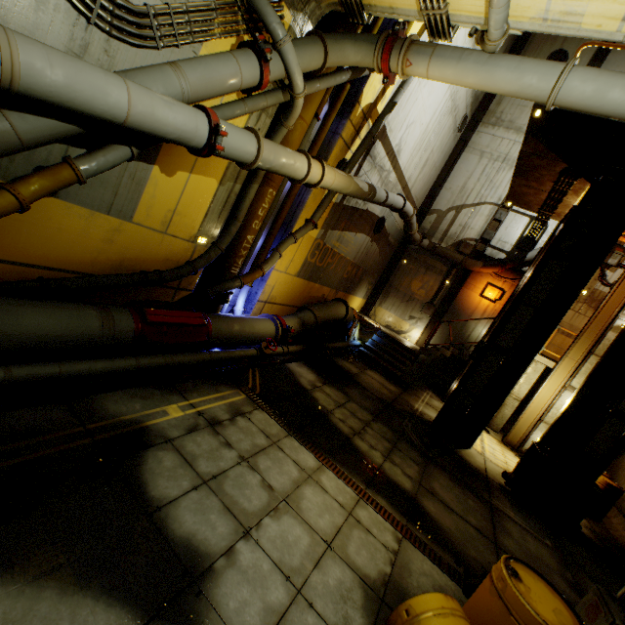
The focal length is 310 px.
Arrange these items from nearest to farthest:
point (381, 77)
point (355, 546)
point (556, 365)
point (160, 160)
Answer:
point (355, 546), point (160, 160), point (381, 77), point (556, 365)

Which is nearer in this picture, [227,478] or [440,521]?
[227,478]

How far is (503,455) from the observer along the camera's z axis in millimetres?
10562

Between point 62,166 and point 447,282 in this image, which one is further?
point 447,282

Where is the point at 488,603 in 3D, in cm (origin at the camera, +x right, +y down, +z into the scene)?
(169, 278, 299)

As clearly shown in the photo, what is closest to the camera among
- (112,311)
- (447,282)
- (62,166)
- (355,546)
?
(62,166)

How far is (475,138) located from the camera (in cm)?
1570

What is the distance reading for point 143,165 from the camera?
16.3ft

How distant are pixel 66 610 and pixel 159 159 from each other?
216 inches

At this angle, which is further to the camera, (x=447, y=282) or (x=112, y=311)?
(x=447, y=282)

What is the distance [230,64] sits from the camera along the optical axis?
4.52m

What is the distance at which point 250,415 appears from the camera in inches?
214

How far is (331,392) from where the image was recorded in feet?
26.9

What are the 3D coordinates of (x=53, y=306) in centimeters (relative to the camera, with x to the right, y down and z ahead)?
(-337, -8, 407)

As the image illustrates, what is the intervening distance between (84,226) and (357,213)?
874 cm

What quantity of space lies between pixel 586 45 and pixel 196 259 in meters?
9.65

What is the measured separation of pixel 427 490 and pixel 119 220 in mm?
7375

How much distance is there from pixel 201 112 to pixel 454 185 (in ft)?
49.9

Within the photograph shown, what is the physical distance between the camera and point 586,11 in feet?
12.7

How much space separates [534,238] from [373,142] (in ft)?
30.8

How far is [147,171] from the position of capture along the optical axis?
5.05 meters

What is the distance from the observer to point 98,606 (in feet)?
7.52

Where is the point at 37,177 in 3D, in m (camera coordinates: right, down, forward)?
(-3.07, -1.51, 3.48)
